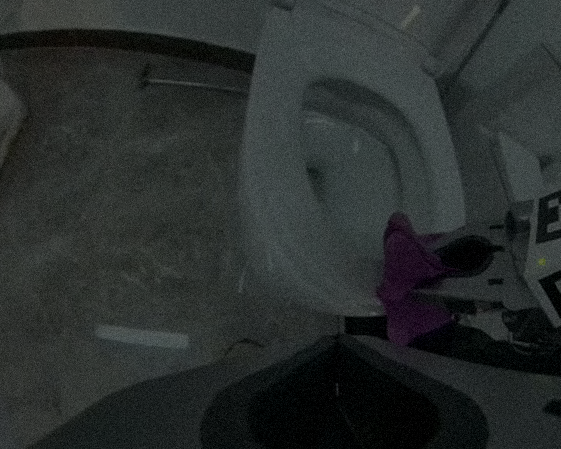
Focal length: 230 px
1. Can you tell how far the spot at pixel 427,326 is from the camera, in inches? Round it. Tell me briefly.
8 inches.
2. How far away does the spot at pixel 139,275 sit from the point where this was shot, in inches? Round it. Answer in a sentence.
It's roughly 24 inches from the lens.
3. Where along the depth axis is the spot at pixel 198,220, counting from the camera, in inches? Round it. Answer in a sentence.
The camera is 27 inches from the spot at pixel 198,220.
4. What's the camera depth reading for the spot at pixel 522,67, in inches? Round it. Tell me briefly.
About 16 inches.
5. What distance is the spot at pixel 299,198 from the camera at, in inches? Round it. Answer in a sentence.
It's 10 inches away.
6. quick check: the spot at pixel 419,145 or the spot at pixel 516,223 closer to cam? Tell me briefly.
The spot at pixel 516,223, I think.
